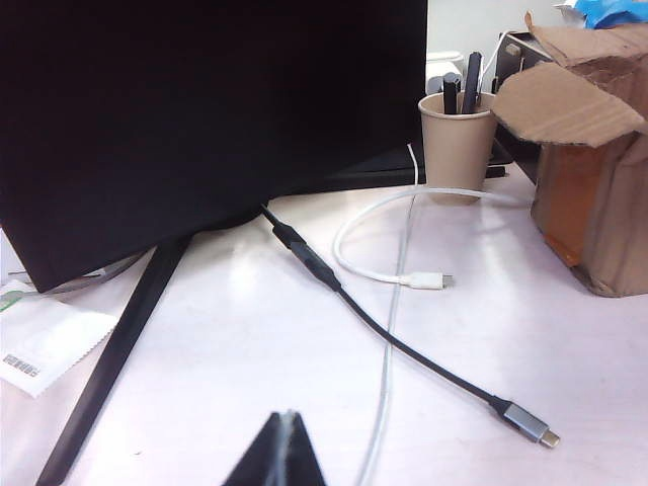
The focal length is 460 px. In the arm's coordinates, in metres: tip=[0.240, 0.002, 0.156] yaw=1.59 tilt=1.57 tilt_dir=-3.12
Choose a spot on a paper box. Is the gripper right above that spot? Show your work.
Paper box: pixel (579, 105)
Where the gripper would land: below the image
Error right in the image ≈ 0.150 m
Error up in the image ≈ 0.211 m
Image right, in the arm's axes = (cos(yaw), sin(yaw)) = (cos(1.59), sin(1.59)) = (-0.019, 1.000)
Image up, in the arm's axes = (-sin(yaw), cos(yaw)) = (-1.000, -0.019)
Move = error right × image right + error up × image up = 0.150 × (-0.019, 1.000) + 0.211 × (-1.000, -0.019) = (-0.214, 0.146) m
Goal = tip + move = (0.240, 0.002) + (-0.214, 0.146) = (0.026, 0.148) m
Distance to move = √((-0.214)² + 0.146²) = 0.259 m
Lined up (within 0.02 m)? 0.259 ≥ 0.02, so no
